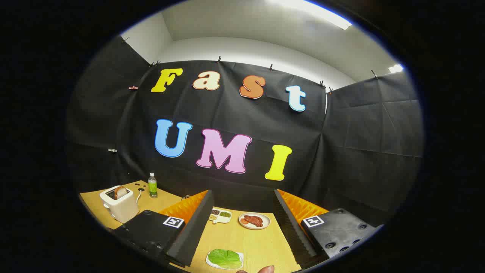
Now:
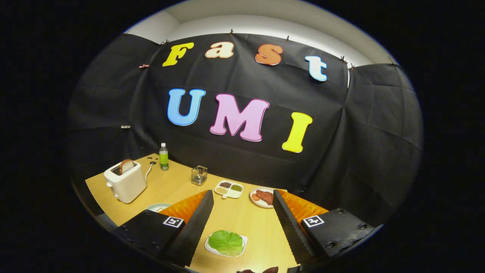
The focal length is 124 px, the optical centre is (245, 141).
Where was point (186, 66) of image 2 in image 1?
[175, 95]
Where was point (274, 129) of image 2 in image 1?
[257, 162]
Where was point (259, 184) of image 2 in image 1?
[246, 210]
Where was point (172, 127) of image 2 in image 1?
[160, 157]
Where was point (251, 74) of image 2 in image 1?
[235, 108]
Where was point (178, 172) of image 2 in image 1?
[167, 200]
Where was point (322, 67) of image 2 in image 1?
[301, 97]
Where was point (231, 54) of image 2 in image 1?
[217, 86]
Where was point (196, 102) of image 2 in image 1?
[183, 136]
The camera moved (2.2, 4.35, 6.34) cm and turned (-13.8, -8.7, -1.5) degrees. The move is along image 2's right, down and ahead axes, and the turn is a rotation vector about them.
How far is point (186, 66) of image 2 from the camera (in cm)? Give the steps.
Match in image 1: (175, 95)
Lens distortion: too large to triangulate
Depth ≈ 73.9 cm
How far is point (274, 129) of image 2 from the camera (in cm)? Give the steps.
Match in image 1: (257, 162)
Lens distortion: small
Corrected for the turn = (257, 162) rotated by (13.8, 8.7, 1.5) degrees = (276, 133)
Disparity in y = 133 - 129 = 4 px, too small to triangulate
Depth ≈ 78.4 cm
